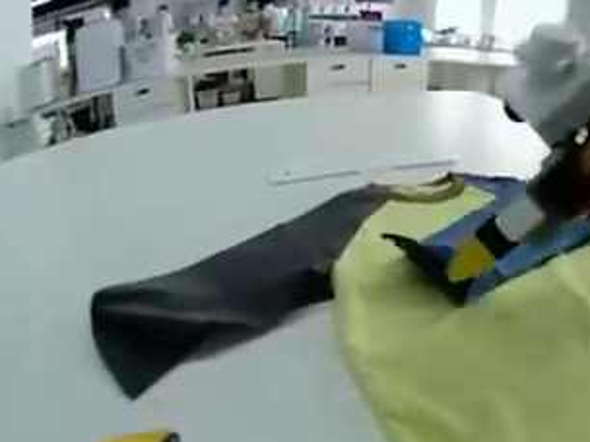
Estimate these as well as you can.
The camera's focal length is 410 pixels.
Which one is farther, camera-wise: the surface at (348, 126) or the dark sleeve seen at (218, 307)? surface at (348, 126)
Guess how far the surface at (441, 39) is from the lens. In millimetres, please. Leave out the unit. 5193
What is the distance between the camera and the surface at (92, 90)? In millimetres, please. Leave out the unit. 2137
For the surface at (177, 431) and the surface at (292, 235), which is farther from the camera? surface at (292, 235)
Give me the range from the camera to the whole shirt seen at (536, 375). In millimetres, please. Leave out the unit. 234
